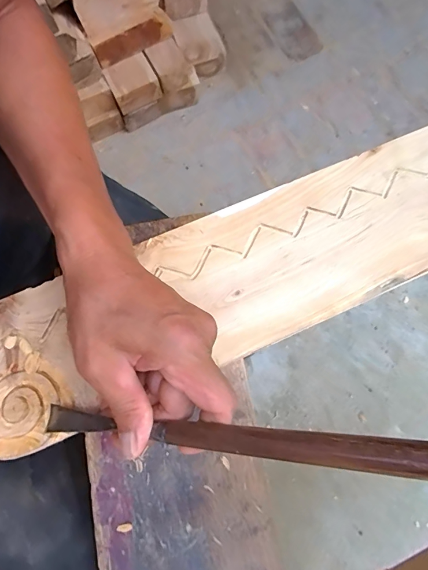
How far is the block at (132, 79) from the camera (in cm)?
92.8
